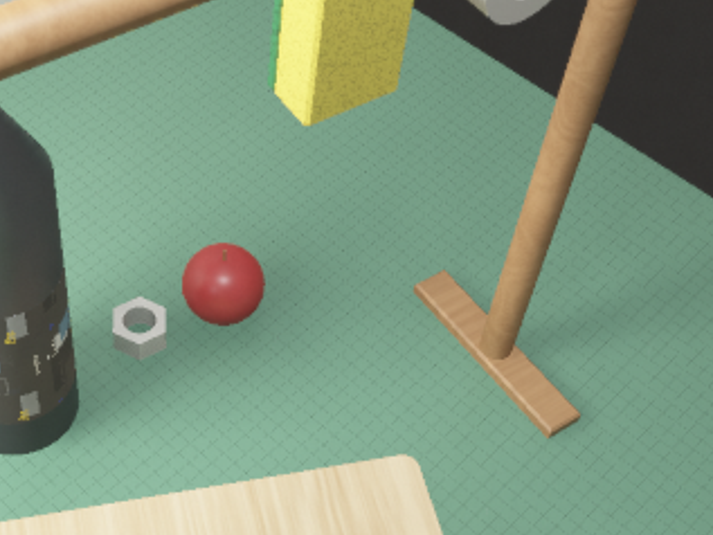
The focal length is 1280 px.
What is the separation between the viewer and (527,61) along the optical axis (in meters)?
2.54

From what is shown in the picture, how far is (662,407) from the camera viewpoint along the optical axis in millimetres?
962

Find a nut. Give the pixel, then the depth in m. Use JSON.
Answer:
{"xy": [140, 340], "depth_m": 0.923}

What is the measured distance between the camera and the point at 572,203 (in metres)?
1.09

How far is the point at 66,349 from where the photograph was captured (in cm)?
83.2

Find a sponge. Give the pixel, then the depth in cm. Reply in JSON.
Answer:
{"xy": [343, 28], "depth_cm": 58.7}

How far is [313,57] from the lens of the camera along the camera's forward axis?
1.940 ft

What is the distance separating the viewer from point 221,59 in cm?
115.6

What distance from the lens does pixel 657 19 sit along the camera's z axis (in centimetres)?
266.8

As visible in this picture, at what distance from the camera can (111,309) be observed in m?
0.96
